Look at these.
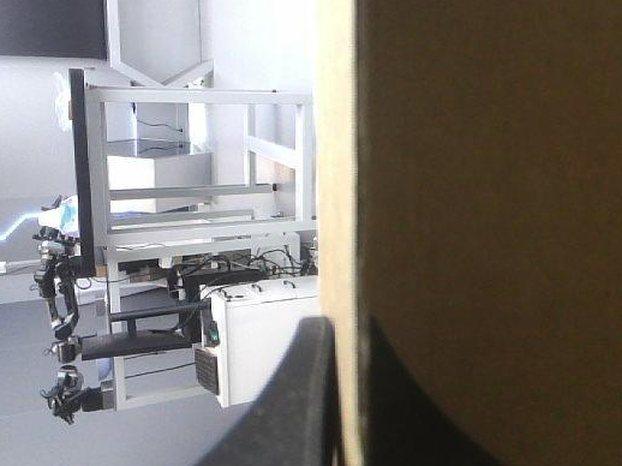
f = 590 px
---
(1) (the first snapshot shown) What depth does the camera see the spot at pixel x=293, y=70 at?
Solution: Somewhere near 3.26 m.
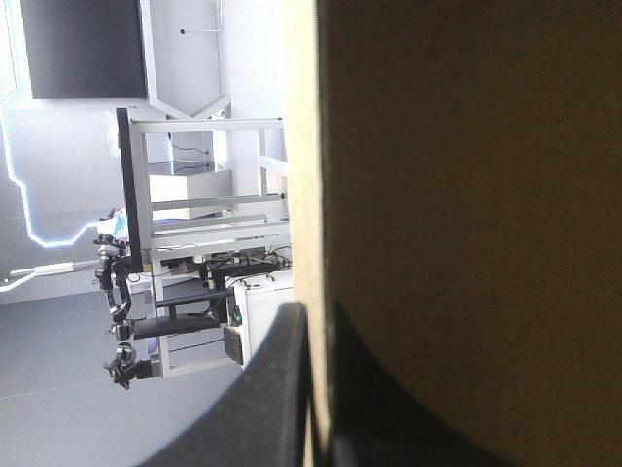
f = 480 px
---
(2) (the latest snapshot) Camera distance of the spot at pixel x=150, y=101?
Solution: Around 5.51 m.
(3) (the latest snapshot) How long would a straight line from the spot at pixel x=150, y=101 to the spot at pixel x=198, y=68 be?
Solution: They're about 0.70 m apart.
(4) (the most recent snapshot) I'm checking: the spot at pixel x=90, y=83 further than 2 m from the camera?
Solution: yes
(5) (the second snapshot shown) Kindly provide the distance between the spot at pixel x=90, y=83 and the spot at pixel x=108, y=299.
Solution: Best guess: 3.41 m.
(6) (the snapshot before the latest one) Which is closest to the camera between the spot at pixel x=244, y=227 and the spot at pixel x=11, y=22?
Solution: The spot at pixel x=244, y=227 is in front.
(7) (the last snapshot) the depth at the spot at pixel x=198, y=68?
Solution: The depth is 5.67 m.
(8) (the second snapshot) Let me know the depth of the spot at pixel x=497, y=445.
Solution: The spot at pixel x=497, y=445 sits about 0.11 m away.
